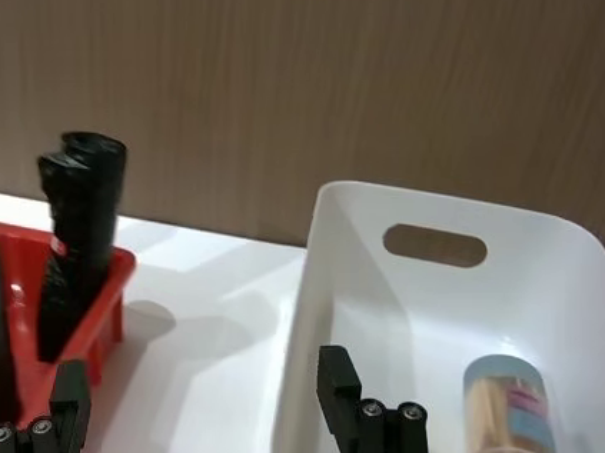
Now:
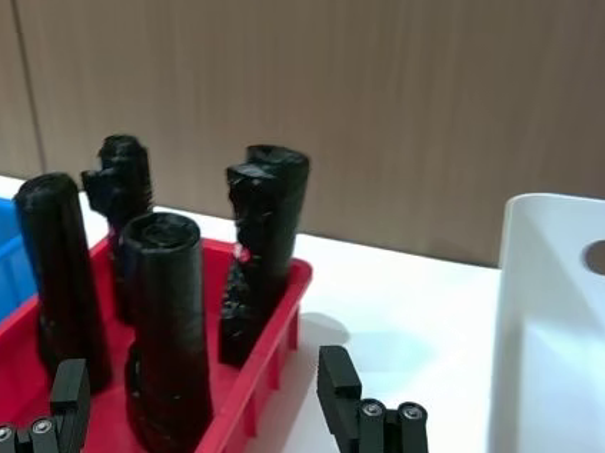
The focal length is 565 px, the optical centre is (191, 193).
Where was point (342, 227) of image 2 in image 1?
[175, 213]
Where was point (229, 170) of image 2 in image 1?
[42, 159]
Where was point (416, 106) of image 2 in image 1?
[242, 94]
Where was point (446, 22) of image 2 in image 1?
[268, 12]
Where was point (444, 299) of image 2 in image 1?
[266, 281]
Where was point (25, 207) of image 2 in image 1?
out of view
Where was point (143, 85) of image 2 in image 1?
out of view
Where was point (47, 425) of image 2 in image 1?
on the gripper
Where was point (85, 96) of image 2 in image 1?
out of view
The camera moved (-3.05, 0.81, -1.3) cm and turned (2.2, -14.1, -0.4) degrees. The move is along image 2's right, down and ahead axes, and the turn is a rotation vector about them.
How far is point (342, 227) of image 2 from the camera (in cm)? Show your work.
Same point in image 1: (175, 213)
Lens distortion: small
Corrected for the turn = (175, 213) rotated by (-2.2, 14.1, 0.4) degrees = (316, 236)
Disparity in x = 316 - 342 = -26 px
Pixels from centre = 316 - 191 = 125 px
Depth = (focal length * move right - pixels from centre * move ahead) / disparity = (565 * (-3.05) - 125 * (-1.3)) / (-26) = (-1723.25 - (-162.5)) / (-26) = -1560.75 / (-26) = 60.0 cm
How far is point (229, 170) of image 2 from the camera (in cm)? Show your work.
Same point in image 1: (42, 159)
Lens distortion: small
Corrected for the turn = (42, 159) rotated by (-2.2, 14.1, 0.4) degrees = (185, 181)
Disparity in x = 185 - 229 = -44 px
Pixels from centre = 185 - 191 = -6 px
Depth = (focal length * move right - pixels from centre * move ahead) / disparity = (565 * (-3.05) - (-6) * (-1.3)) / (-44) = (-1723.25 - 7.8) / (-44) = -1731.05 / (-44) = 39.3 cm
